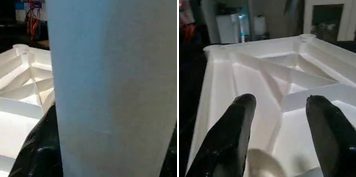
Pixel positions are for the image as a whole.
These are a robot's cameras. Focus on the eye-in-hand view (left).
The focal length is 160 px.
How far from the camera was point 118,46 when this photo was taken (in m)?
0.044

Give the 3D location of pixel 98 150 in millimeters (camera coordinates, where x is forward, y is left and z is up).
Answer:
(58, -4, -23)

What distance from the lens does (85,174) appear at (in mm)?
65

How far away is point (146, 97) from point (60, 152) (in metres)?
0.044

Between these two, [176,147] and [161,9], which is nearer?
[161,9]

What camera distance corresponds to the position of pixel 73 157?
0.064 m

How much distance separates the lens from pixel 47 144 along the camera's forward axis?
66mm

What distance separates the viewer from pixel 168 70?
1.81 inches

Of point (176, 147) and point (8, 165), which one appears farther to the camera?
point (8, 165)

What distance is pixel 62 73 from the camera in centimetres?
5.3

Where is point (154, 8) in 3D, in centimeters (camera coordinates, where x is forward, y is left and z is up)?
(4.0, -1.7, 2.0)

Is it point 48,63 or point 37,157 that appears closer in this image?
point 37,157

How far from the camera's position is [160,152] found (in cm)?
6.1

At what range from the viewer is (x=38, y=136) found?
68mm

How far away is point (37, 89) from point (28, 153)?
357 mm
